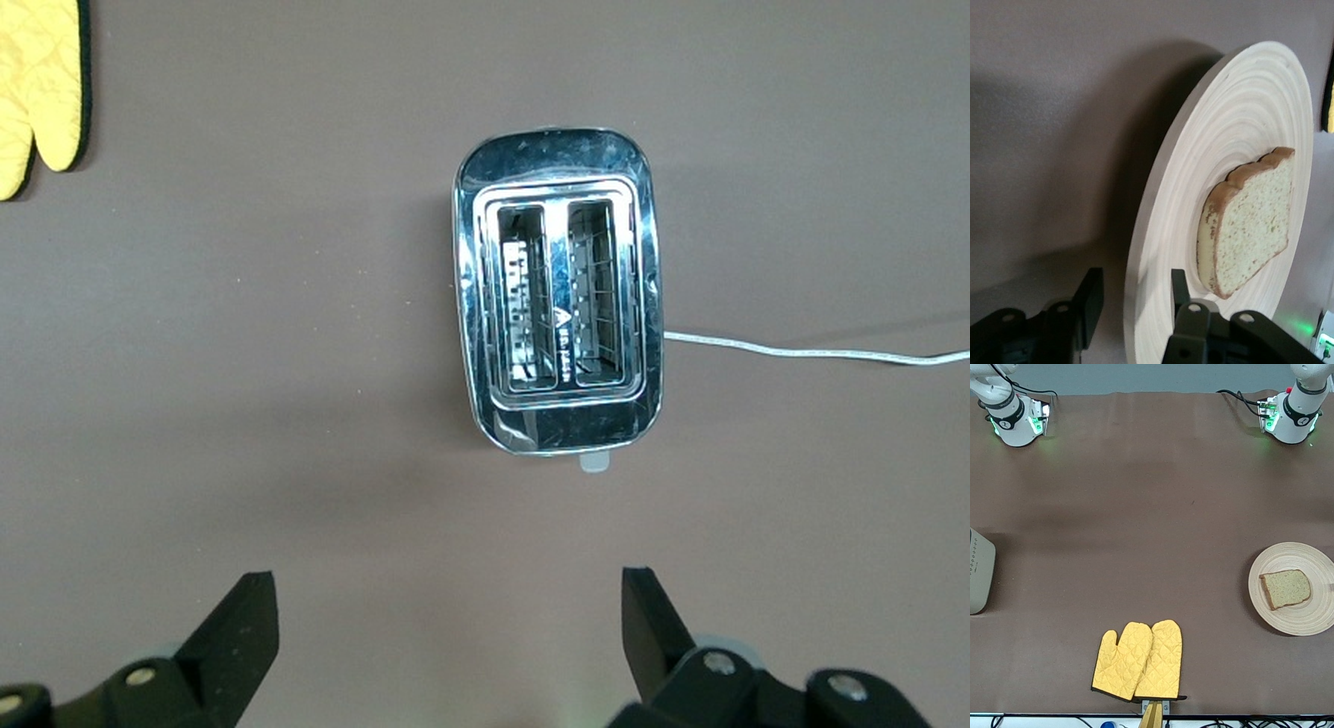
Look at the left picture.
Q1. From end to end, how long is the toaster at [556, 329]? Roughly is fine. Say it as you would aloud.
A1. Twenty-five centimetres

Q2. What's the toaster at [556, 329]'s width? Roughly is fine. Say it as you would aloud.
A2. Fifteen centimetres

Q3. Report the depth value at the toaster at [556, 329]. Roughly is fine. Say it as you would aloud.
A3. Forty-five centimetres

